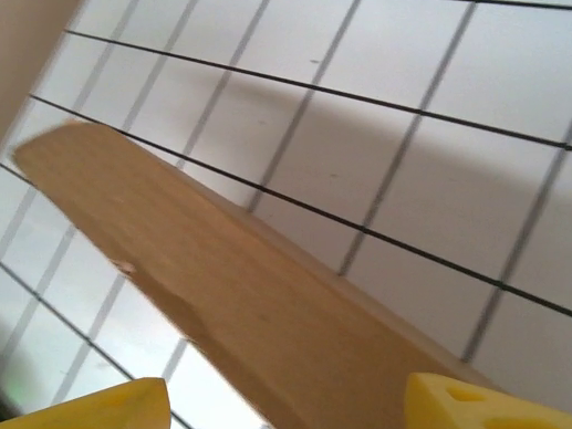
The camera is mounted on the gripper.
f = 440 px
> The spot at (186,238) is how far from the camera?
17.0 cm.
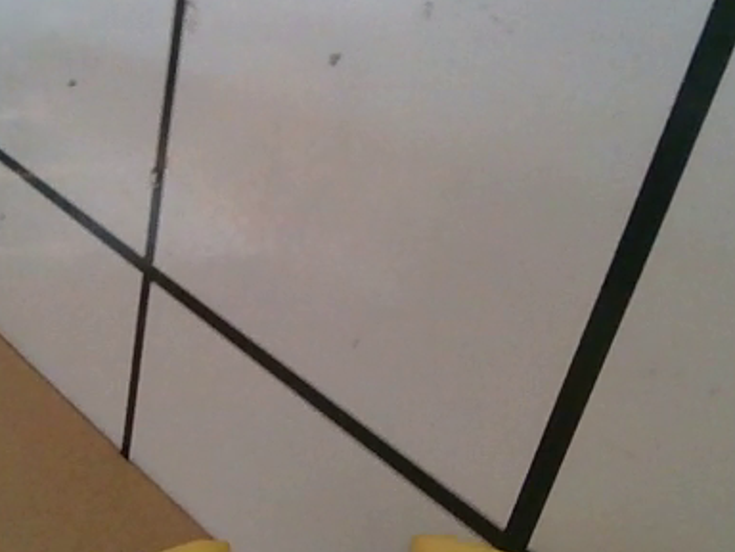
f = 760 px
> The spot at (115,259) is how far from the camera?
17.8 cm.
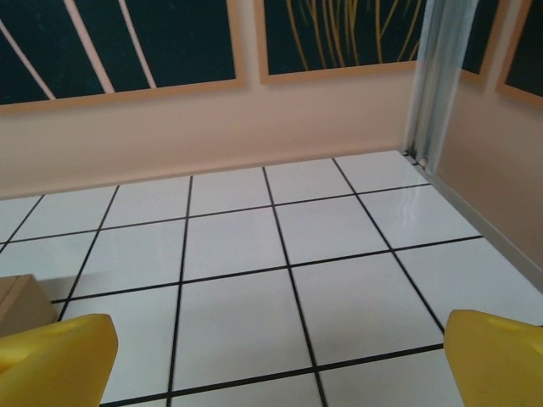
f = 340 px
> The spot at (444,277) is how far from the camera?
28.8 cm.
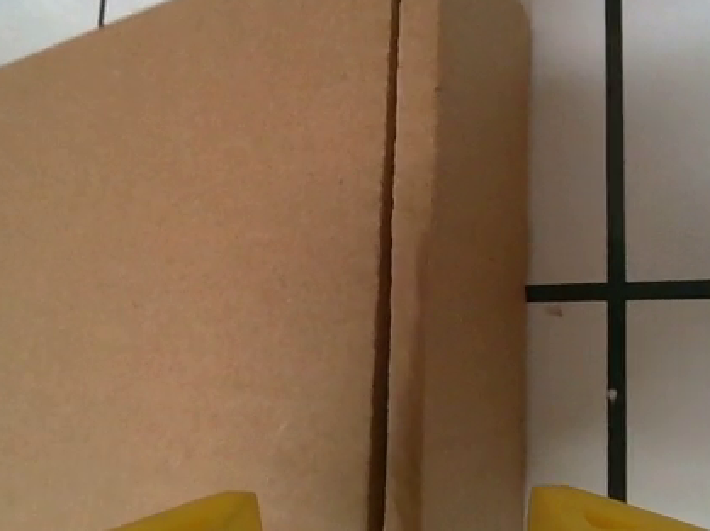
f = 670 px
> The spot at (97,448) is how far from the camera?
14.9 cm.
